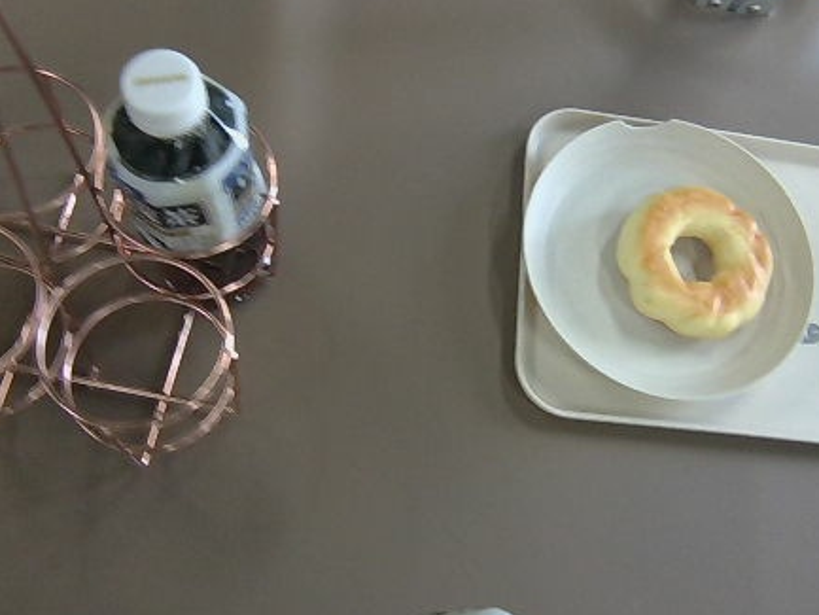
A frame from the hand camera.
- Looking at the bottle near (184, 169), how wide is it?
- 5.7 cm.
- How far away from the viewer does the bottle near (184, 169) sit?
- 36.1 cm.
